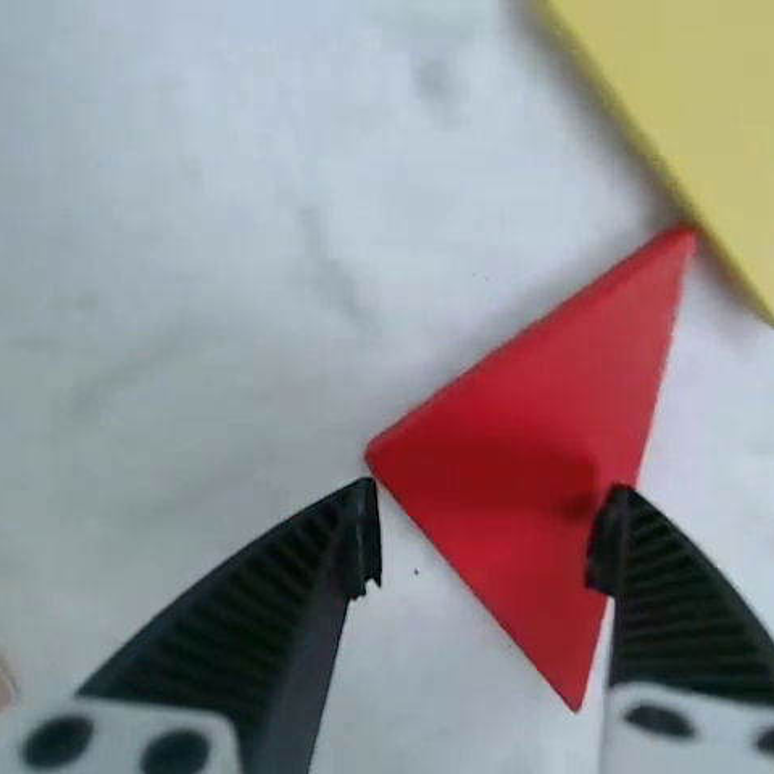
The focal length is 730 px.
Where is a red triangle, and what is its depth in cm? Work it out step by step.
Position in the image: (502, 466)
Endpoints: (409, 414), (638, 470)
Span in the image = sqrt((638 - 409)^2 + (470 - 414)^2) = 236 px
Real span: about 4.2 cm
Depth = focal length * real span / span in the image = 730 * 4.2 / 236 = 13.0 cm
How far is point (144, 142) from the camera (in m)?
0.128
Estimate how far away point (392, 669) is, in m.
0.161
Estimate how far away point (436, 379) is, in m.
0.136
